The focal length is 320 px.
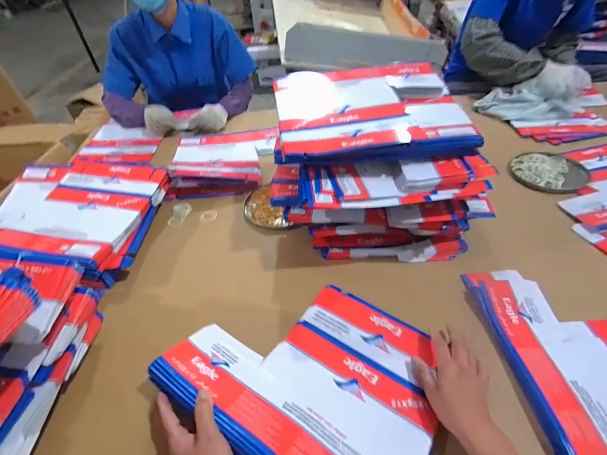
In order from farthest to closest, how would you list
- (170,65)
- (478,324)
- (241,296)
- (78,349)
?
(170,65)
(241,296)
(478,324)
(78,349)

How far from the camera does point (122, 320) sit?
0.555 meters

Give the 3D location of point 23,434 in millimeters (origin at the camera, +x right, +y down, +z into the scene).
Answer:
(-338, 250, 380)

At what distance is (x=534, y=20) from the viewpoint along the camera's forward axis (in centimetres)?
113.2

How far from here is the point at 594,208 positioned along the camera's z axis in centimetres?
70.5

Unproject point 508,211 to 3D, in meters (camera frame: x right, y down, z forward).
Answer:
(0.518, -0.039, 0.819)

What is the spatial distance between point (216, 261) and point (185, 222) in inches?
6.11

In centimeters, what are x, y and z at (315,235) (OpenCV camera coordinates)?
(2.4, 1.7, 65.0)

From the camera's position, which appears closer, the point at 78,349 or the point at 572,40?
the point at 78,349

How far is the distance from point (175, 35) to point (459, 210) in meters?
1.031

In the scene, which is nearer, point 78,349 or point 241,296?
point 78,349

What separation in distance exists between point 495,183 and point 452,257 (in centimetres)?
33.0

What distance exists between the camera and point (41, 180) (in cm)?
74.3

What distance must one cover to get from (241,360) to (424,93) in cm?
60.7

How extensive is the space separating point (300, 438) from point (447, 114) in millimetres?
570

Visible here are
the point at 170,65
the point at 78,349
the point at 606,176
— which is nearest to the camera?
the point at 78,349

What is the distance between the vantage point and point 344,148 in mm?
526

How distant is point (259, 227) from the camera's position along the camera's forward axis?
73.3 cm

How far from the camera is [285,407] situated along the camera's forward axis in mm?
411

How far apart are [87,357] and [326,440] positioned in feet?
1.335

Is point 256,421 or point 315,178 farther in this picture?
point 315,178

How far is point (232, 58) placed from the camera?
3.786 feet

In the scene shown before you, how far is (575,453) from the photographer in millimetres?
383
